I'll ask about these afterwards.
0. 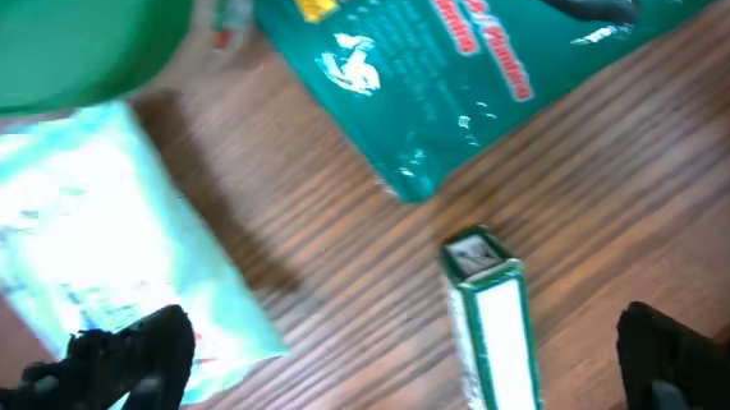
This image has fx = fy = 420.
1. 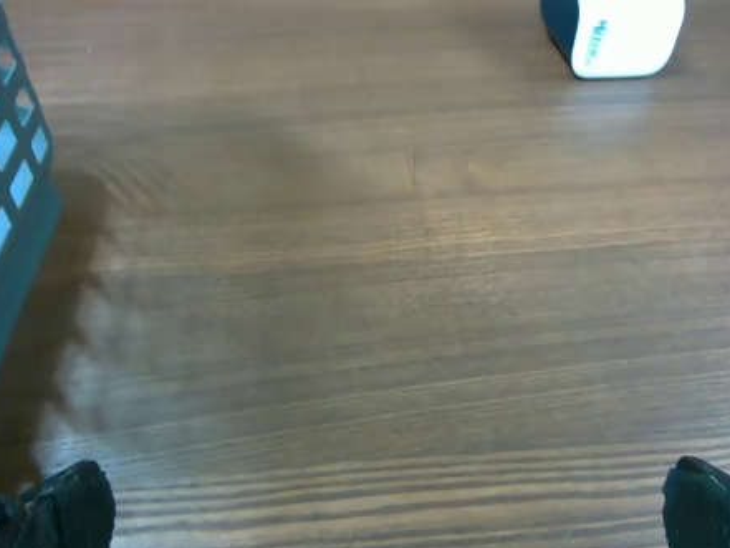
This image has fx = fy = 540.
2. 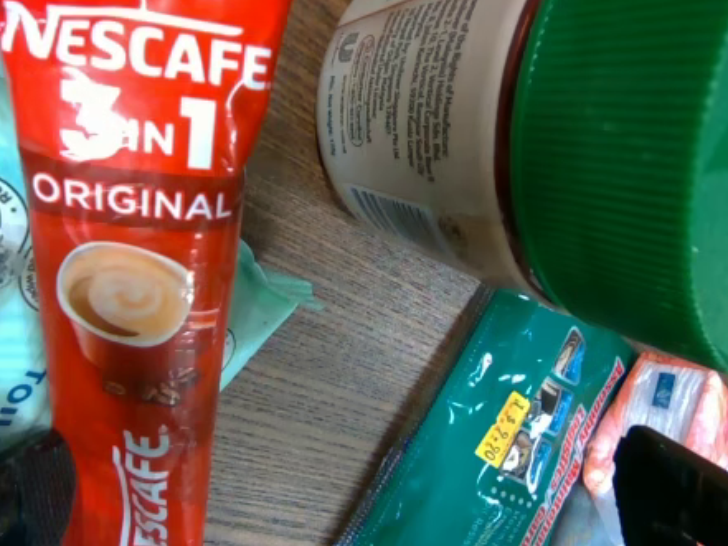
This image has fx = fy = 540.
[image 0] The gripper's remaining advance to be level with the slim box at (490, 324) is 56 millimetres.
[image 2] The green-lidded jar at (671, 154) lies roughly 70 millimetres from the fingertips.
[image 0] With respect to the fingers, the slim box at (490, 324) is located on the right.
